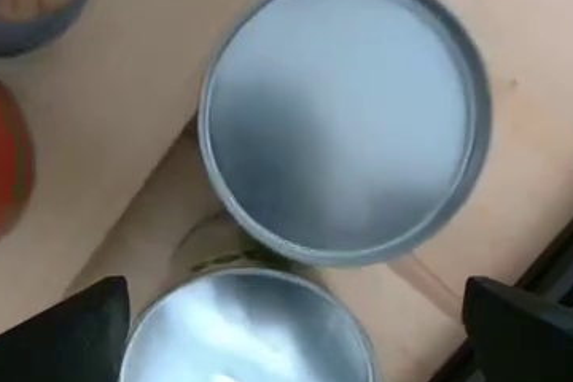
The silver lid at x=346, y=107 is approximately seven centimetres in width.
The silver lid at x=346, y=107 is at a depth of twelve centimetres.
